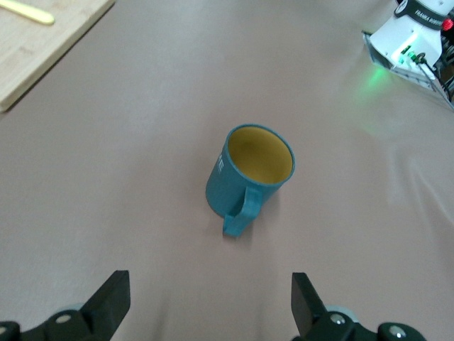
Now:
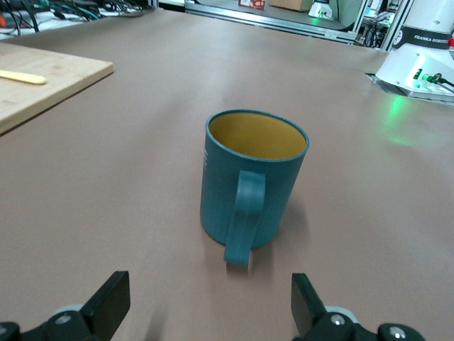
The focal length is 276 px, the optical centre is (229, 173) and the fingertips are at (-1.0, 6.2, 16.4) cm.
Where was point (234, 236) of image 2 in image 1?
[234, 224]
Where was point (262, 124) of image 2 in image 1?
[265, 140]
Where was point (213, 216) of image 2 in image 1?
[219, 201]
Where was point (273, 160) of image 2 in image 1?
[269, 185]
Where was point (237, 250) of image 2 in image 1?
[234, 230]
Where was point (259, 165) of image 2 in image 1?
[259, 187]
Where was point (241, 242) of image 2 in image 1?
[238, 227]
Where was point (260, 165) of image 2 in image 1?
[260, 187]
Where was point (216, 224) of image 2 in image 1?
[220, 205]
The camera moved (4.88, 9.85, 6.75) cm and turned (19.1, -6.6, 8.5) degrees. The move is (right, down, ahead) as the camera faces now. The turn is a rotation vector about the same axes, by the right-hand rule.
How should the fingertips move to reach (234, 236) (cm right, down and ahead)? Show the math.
Same point in image 1: (234, 224)
Lens distortion: small
With the camera's turn undone = (234, 224) rotated by (-19.1, 6.6, -8.5) degrees = (285, 326)
Disparity in y = 326 - 236 = 90 px
Pixels from centre = 326 - 173 = 153 px
Depth = (focal length · move down - pixels from centre · move ahead) / disparity = (276 · 9.85 - 153 · 6.75) / 90 = (2718.6 - 1032.75) / 90 = 1685.85 / 90 = 18.7 cm
Right of the camera = (x - centre x) · depth / focal length = (234 - 229) · 18.7 / 276 = 0.3 cm
Down from the camera = (y - centre y) · depth / focal length = (236 - 173) · 18.7 / 276 = 4.3 cm
Offset = (right, down, depth) - fingertips = (0.3, 4.3, 18.7) - (-1.0, 6.2, 16.4) = (1.3, -1.9, 2.3) cm
If I closed now, would that point be between the fingertips? no
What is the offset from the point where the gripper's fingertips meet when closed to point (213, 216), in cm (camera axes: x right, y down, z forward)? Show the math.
Same point in image 1: (219, 201)
Lens distortion: small
With the camera's turn undone = (219, 201) rotated by (-19.1, 6.6, -8.5) degrees = (264, 300)
Disparity in y = 300 - 216 = 84 px
Pixels from centre = 300 - 173 = 127 px
Depth = (focal length · move down - pixels from centre · move ahead) / disparity = (276 · 9.85 - 127 · 6.75) / 84 = (2718.6 - 857.25) / 84 = 1861.35 / 84 = 22.2 cm
Right of the camera = (x - centre x) · depth / focal length = (213 - 229) · 22.2 / 276 = -1.3 cm
Down from the camera = (y - centre y) · depth / focal length = (216 - 173) · 22.2 / 276 = 3.5 cm
Offset = (right, down, depth) - fingertips = (-1.3, 3.5, 22.2) - (-1.0, 6.2, 16.4) = (-0.3, -2.7, 5.8) cm
If I closed now, would that point be between the fingertips? no
